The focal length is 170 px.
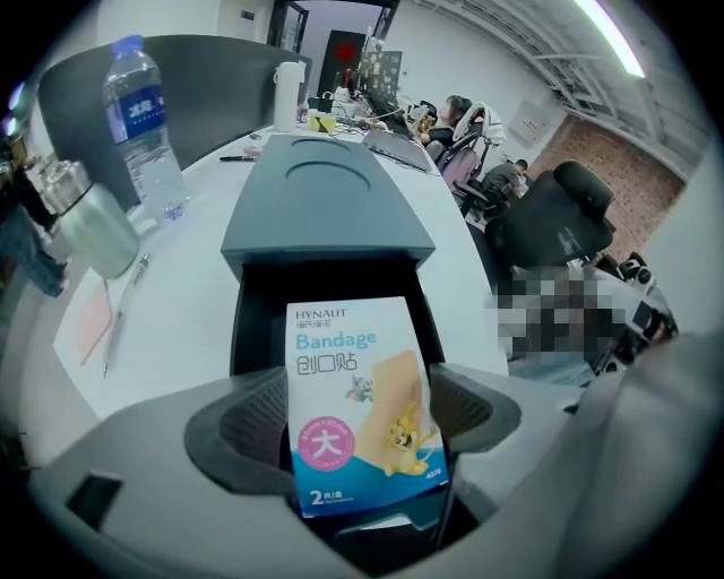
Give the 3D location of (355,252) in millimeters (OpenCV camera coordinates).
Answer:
(-4, -24, 111)

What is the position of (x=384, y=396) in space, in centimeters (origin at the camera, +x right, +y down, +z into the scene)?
(1.1, 5.6, 8.0)

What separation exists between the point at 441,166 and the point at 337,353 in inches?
57.60

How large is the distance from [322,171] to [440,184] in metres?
0.420

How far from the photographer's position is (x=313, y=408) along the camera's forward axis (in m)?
0.073

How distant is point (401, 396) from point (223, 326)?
14.7 cm

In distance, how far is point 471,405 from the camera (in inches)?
1.92

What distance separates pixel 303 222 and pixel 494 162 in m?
4.239

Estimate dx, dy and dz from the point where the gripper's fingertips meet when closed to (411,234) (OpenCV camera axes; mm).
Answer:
(31, -96, 19)

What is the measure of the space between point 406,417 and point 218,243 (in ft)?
0.768

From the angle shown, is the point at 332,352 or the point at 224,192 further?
the point at 224,192

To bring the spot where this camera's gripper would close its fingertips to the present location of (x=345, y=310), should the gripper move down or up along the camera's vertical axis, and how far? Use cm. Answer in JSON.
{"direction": "up", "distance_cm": 4.1}

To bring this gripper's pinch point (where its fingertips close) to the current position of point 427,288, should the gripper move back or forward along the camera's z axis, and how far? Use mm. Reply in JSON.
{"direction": "forward", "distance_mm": 90}

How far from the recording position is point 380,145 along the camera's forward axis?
1.385 ft

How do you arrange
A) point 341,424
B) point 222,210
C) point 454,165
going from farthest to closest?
point 454,165 > point 222,210 > point 341,424

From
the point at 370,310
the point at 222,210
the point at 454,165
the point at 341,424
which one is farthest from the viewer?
the point at 454,165

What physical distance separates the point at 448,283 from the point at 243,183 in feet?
1.131

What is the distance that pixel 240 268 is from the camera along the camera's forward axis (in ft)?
0.315

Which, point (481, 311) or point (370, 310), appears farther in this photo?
point (481, 311)

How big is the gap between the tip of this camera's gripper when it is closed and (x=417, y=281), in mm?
72

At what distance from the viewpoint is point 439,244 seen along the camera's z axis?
0.837 ft

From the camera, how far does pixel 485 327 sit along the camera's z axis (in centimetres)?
19.6

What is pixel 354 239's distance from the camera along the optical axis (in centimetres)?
10.9

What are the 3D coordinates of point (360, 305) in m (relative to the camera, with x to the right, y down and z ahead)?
(-0.001, 0.010, 0.100)

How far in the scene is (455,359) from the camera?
0.162 meters

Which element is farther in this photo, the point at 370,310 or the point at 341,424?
the point at 370,310

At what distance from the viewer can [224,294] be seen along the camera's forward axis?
5.24 inches
